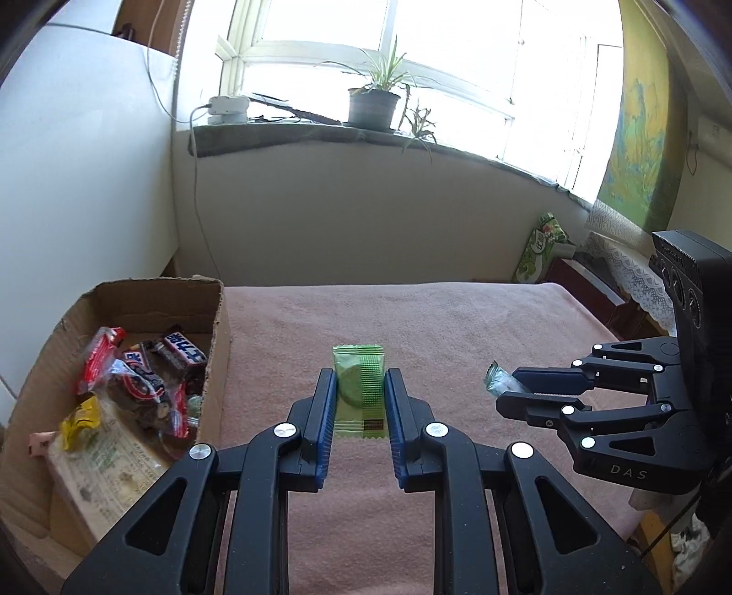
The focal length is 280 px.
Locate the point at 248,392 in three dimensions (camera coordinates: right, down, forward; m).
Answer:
(-0.093, 0.073, 0.213)

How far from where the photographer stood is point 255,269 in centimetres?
72.7

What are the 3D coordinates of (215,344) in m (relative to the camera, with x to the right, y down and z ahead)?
(-0.099, 0.027, 0.173)

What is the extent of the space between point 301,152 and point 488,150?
1380 mm

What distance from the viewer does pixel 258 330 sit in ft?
0.892

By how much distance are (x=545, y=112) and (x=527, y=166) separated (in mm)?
455

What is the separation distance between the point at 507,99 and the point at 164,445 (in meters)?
2.032

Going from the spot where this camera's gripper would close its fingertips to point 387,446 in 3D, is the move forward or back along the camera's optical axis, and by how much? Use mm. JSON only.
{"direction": "forward", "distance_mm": 63}

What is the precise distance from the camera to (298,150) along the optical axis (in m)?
0.587

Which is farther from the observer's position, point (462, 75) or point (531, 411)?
point (462, 75)

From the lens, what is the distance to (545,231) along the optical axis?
0.833m

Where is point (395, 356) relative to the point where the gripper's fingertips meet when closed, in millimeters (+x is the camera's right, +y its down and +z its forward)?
(35, 17, 144)

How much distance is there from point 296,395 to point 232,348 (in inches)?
3.20

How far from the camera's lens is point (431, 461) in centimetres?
7.0

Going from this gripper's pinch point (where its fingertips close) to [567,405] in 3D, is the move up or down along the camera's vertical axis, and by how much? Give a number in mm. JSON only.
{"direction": "down", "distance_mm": 20}

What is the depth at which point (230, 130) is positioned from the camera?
0.515m

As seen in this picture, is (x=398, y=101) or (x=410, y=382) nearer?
(x=410, y=382)

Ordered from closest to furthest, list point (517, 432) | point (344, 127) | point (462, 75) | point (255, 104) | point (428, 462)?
1. point (428, 462)
2. point (517, 432)
3. point (344, 127)
4. point (255, 104)
5. point (462, 75)

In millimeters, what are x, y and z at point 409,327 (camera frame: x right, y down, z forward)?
(56, 25, 315)

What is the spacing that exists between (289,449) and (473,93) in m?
1.784

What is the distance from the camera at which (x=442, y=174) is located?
703 mm

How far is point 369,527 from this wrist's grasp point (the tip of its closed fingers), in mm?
108

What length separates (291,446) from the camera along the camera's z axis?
7.4 centimetres

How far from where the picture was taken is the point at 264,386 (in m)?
0.221

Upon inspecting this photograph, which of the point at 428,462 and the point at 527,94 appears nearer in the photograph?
the point at 428,462

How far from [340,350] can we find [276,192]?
61.3 centimetres

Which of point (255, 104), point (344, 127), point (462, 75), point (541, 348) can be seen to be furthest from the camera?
point (462, 75)
